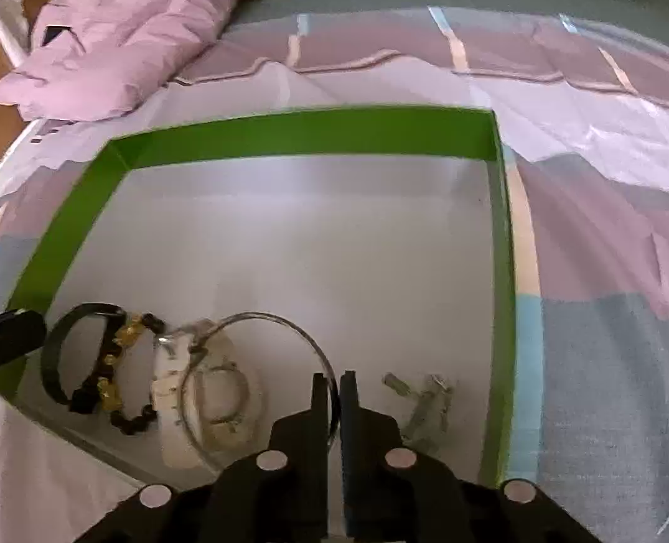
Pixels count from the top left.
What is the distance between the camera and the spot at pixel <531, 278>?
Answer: Roughly 195 millimeters
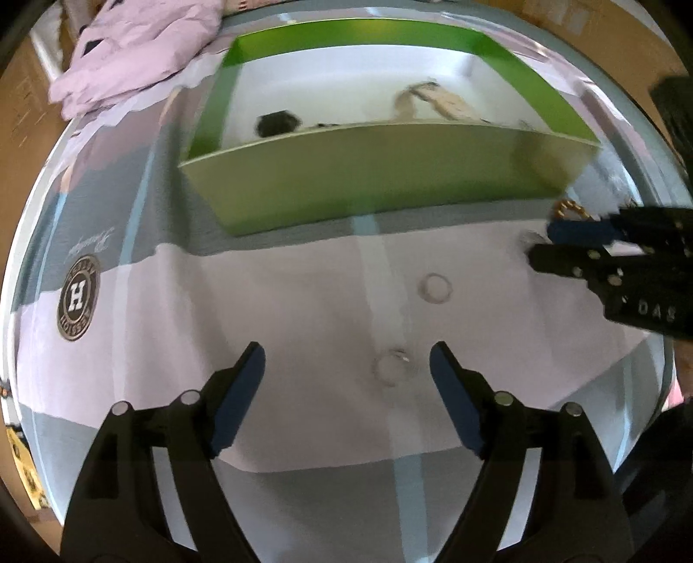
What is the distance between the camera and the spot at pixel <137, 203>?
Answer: Roughly 179 millimeters
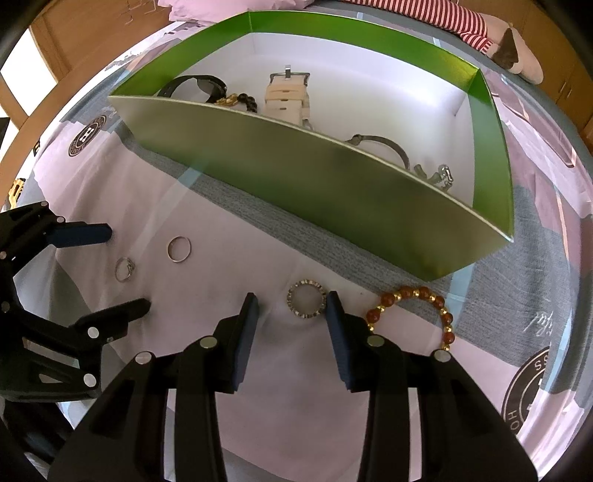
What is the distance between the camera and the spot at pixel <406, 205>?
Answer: Roughly 78 millimeters
